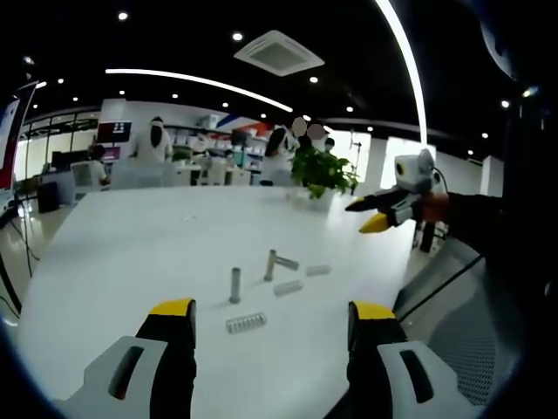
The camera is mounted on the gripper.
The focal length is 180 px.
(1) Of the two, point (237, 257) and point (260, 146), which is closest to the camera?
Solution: point (237, 257)
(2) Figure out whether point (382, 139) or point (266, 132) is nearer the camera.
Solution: point (382, 139)
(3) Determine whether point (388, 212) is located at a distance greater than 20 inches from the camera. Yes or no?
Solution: no
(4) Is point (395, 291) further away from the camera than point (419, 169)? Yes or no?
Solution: yes
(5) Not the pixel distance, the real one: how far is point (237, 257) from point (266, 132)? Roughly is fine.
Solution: 232 inches
